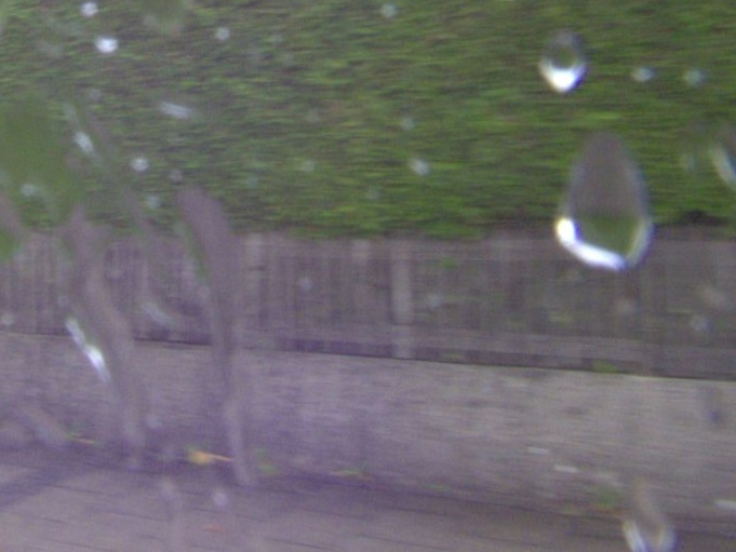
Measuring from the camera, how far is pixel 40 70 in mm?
5370

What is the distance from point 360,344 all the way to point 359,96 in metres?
1.07

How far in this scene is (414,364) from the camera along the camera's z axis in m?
4.75

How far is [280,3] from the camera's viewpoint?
4.84m

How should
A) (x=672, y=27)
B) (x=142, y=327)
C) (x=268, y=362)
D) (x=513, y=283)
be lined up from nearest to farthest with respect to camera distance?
(x=672, y=27)
(x=513, y=283)
(x=268, y=362)
(x=142, y=327)

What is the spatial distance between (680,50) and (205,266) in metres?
2.30

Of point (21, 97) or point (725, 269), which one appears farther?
point (21, 97)

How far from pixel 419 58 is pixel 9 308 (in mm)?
2655

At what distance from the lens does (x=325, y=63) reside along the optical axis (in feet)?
15.6

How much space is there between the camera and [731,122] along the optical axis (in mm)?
4198

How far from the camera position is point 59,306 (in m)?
5.49

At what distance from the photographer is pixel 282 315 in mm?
5073

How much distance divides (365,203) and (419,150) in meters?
0.34

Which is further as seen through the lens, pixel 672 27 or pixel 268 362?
pixel 268 362

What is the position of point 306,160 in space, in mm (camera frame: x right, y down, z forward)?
(-283, -504, 4829)

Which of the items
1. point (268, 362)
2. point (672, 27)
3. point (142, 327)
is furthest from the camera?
point (142, 327)

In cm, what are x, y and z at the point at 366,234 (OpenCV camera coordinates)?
(-2, -18, 481)

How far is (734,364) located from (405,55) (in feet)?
5.66

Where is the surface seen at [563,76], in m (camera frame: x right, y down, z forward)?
(0.75, -0.77, 4.39)

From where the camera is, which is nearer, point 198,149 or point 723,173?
point 723,173

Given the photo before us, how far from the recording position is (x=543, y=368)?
15.3 ft

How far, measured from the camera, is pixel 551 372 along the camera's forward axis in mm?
4630

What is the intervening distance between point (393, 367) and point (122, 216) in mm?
1586
